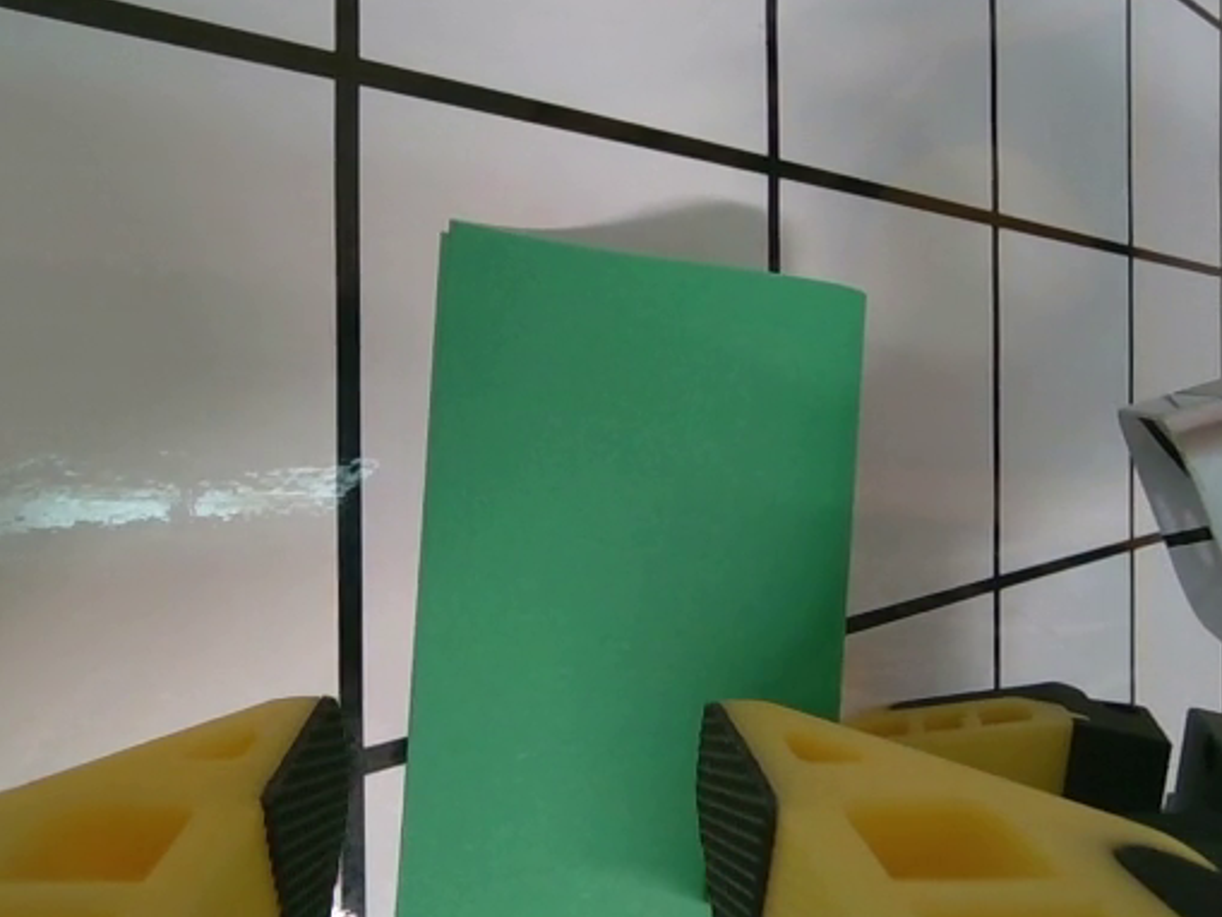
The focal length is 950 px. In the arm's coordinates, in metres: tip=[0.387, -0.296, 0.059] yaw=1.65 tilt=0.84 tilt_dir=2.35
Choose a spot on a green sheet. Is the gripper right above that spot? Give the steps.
Green sheet: at (565, 805)
Going straight down, the gripper lands at: (294, 653)
Error right in the image ≈ 0.048 m
Error up in the image ≈ -0.032 m
Image right, in the arm's axes = (cos(yaw), sin(yaw)) = (cos(1.65), sin(1.65)) = (-0.079, 0.997)
Image up, in the arm's axes = (-sin(yaw), cos(yaw)) = (-0.997, -0.079)
Move = error right * image right + error up * image up = 0.048 * (-0.079, 0.997) + (-0.032) * (-0.997, -0.079) = (0.028, 0.050) m
New position = tip + move = (0.387, -0.296) + (0.028, 0.050) = (0.415, -0.246) m
Distance to move = sqrt(0.028^2 + 0.050^2) = 0.057 m
Lined up (within 0.02 m)? 0.057 >= 0.02, so no
